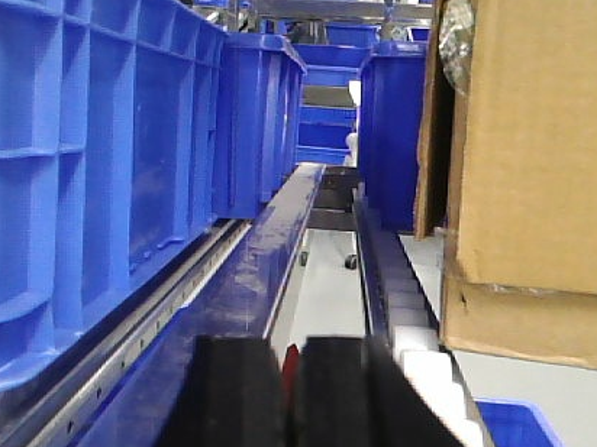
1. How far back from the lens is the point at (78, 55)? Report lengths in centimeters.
About 28.0 centimeters.
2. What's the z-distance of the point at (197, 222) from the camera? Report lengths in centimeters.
About 57.1 centimeters.
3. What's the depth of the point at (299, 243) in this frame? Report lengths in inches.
About 18.7 inches.
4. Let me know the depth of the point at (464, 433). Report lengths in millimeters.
About 272 millimeters.
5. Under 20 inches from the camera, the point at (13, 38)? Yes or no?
Yes.
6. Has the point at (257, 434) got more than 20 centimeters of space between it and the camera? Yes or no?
No.
